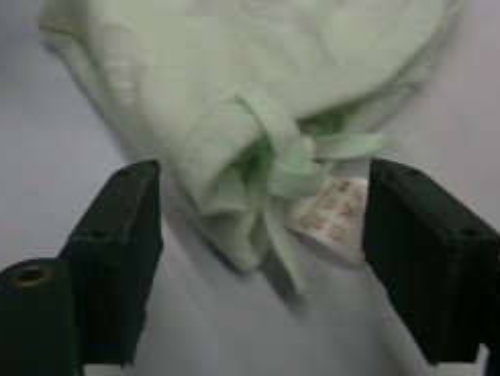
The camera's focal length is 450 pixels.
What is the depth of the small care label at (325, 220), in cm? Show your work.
Actual size: about 2.2 cm
Edge pixels: (323, 254), (329, 176)
Size in the image = sqrt((329 - 323)^2 + (254 - 176)^2) = 78 px
Distance from the camera = focal length * actual size / size in the image = 450 * 2.2 / 78 = 12.7 cm
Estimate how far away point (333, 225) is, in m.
0.12
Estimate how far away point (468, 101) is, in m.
0.13
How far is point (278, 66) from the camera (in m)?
0.13
